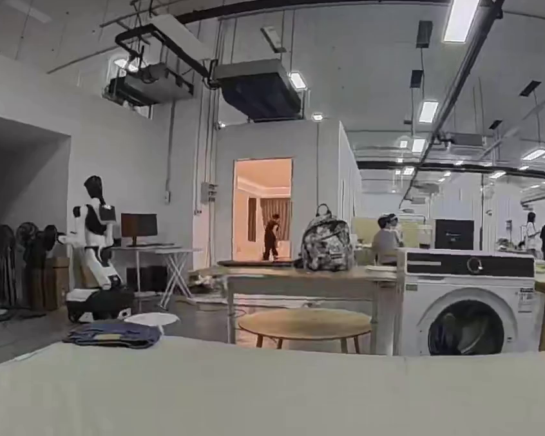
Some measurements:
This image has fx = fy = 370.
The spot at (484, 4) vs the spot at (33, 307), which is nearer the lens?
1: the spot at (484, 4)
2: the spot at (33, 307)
1: the spot at (484, 4)
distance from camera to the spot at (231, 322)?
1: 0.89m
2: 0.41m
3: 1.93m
3: 1.93m
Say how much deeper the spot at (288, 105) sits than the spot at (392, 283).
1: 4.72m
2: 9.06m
1: 4.72m
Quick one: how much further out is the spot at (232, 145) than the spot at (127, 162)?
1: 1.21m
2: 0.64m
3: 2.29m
1: 1.21m
